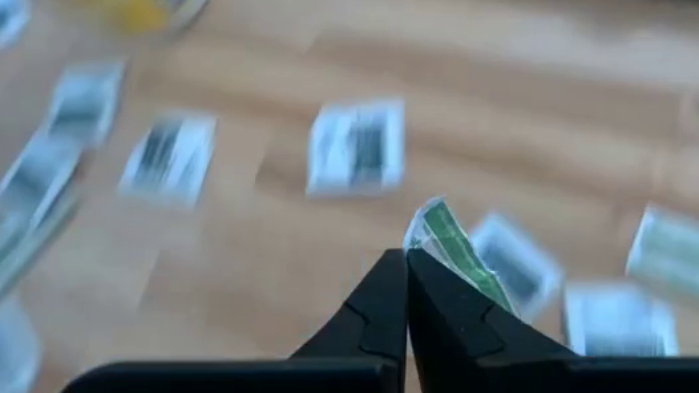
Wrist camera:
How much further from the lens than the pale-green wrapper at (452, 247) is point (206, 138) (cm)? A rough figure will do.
5cm
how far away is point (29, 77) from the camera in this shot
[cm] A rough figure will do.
33cm
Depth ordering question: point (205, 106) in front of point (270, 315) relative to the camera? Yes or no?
No
